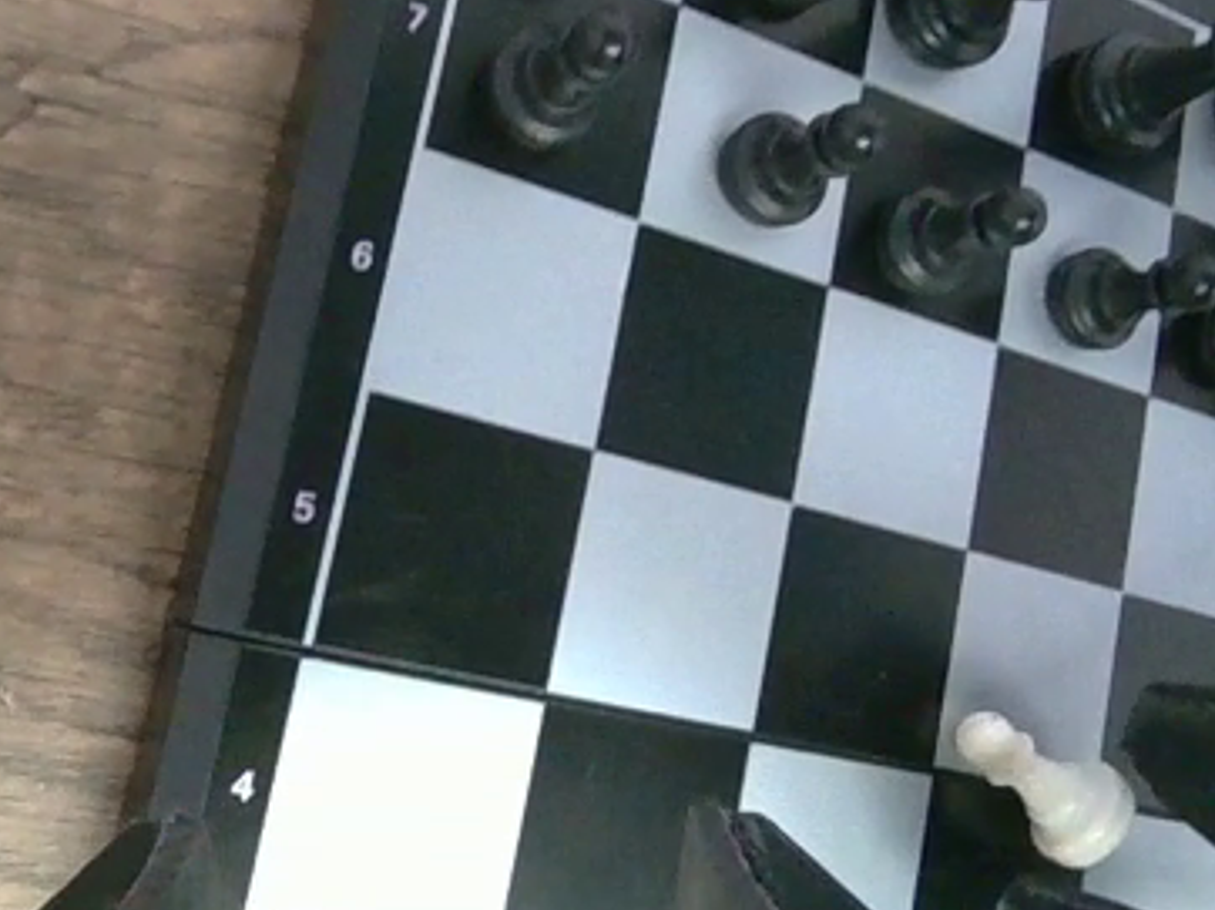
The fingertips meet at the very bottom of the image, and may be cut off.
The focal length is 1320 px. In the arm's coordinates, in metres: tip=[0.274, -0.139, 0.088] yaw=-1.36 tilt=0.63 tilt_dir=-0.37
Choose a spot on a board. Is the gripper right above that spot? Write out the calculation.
Board: pixel (619, 518)
Where the gripper would land: (249, 752)
Error right in the picture ≈ 0.050 m
Error up in the picture ≈ 0.026 m
Picture right, in the arm's axes = (cos(yaw), sin(yaw)) = (cos(-1.36), sin(-1.36)) = (0.209, -0.978)
Picture up, in the arm's axes = (-sin(yaw), cos(yaw)) = (0.978, 0.209)
Move = error right × picture right + error up × picture up = 0.050 × (0.209, -0.978) + 0.026 × (0.978, 0.209) = (0.036, -0.043) m
Target = tip + move = (0.274, -0.139) + (0.036, -0.043) = (0.310, -0.182) m
Length of the move = √(0.036² + (-0.043)²) = 0.056 m
Lined up (within 0.02 m)? 0.056 ≥ 0.02, so no
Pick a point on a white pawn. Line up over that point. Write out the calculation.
White pawn: pixel (1082, 804)
Where the gripper would land: (249, 752)
Error right in the picture ≈ 0.117 m
Error up in the picture ≈ -0.015 m
Picture right, in the arm's axes = (cos(yaw), sin(yaw)) = (cos(-1.36), sin(-1.36)) = (0.209, -0.978)
Picture up, in the arm's axes = (-sin(yaw), cos(yaw)) = (0.978, 0.209)
Move = error right × picture right + error up × picture up = 0.117 × (0.209, -0.978) + (-0.015) × (0.978, 0.209) = (0.010, -0.118) m
Target = tip + move = (0.274, -0.139) + (0.010, -0.118) = (0.284, -0.257) m
Length of the move = √(0.010² + (-0.118)²) = 0.118 m
Lined up before the move (within 0.02 m)? 0.118 ≥ 0.02, so no
